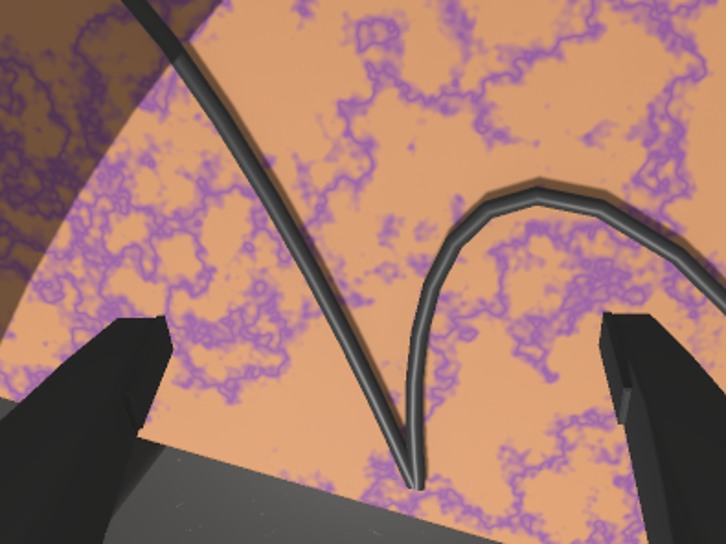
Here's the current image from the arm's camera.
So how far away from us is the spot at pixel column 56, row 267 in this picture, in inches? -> 11.4 in or so.
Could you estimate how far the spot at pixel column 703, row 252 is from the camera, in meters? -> Estimated at 0.256 m.
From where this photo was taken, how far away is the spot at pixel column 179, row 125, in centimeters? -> Roughly 27.0 cm.
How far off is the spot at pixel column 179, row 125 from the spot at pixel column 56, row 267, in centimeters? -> Roughly 6.6 cm in a straight line.
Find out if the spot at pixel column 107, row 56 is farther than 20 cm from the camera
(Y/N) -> Y
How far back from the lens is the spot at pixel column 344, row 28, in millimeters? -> 254 mm, roughly.
